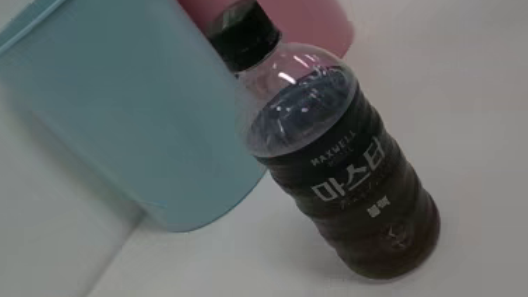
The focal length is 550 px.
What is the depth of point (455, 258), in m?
0.32
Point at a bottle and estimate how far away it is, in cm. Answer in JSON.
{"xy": [336, 166], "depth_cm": 28.0}
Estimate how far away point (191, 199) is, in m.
0.49
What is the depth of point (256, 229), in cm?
46.5
